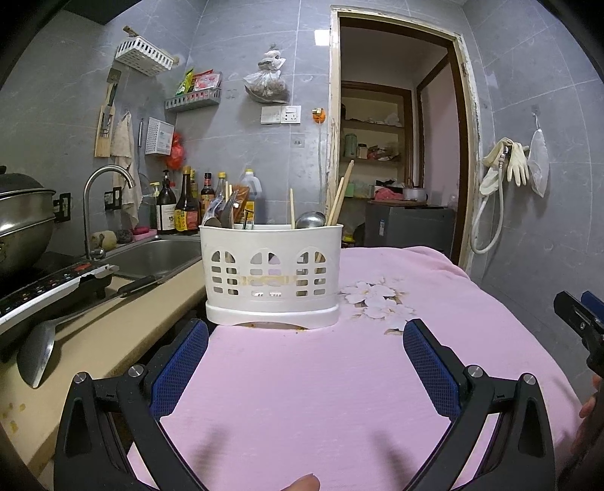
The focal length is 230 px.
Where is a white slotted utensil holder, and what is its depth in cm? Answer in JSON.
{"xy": [271, 273], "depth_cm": 27.2}
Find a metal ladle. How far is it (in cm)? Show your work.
Position in the image: (310, 220)
Opposite edges: (296, 221), (325, 218)
Size in the image = √((325 - 296)² + (221 - 218)²) = 29 px
Actual size ≈ 4.3 cm
Distance from the camera = focal length · actual size / size in the image = 230 · 4.3 / 29 = 34.1 cm
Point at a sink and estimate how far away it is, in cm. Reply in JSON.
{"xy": [150, 259], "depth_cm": 71.6}
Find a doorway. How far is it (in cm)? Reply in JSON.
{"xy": [399, 162], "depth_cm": 206.4}
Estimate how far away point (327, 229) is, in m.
0.271
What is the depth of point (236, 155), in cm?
92.3
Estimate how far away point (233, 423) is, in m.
0.141
